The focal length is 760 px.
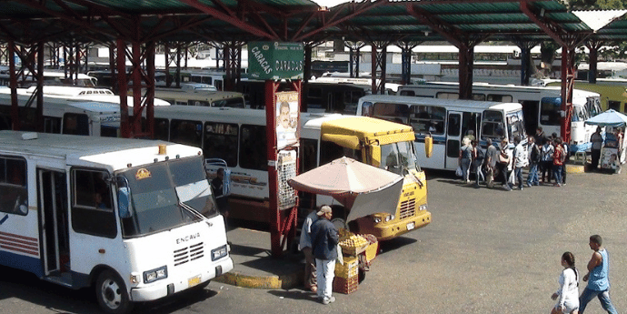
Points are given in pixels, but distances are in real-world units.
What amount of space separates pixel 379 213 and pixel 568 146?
46.6ft

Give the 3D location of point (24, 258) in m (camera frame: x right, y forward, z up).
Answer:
(-4.09, 10.96, -1.42)

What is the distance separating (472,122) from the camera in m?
21.6

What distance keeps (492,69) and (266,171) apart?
149 ft

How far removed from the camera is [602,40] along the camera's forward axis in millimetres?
32762

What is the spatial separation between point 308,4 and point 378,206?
3.62 metres

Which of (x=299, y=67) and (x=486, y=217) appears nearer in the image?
(x=299, y=67)

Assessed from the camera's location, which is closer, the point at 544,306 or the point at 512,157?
the point at 544,306

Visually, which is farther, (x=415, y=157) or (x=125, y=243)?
(x=415, y=157)

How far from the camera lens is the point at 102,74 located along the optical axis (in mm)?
56248

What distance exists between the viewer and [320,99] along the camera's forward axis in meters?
34.9

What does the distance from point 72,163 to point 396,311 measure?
188 inches

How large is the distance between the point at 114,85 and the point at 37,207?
35079 millimetres

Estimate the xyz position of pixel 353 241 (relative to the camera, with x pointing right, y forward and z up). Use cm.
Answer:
(58, 1119, -124)

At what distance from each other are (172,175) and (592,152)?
16992 mm

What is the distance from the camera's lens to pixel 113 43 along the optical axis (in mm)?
34407

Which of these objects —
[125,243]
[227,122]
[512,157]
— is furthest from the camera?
[512,157]

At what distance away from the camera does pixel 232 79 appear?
132ft

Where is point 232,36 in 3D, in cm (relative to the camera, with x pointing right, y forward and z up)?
(-375, 3516, 555)

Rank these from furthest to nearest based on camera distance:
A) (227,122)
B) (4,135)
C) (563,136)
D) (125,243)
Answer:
(563,136) > (227,122) > (4,135) > (125,243)

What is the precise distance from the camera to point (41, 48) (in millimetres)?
22024

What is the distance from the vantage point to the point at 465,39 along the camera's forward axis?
2798cm

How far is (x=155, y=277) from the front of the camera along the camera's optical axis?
32.1 feet
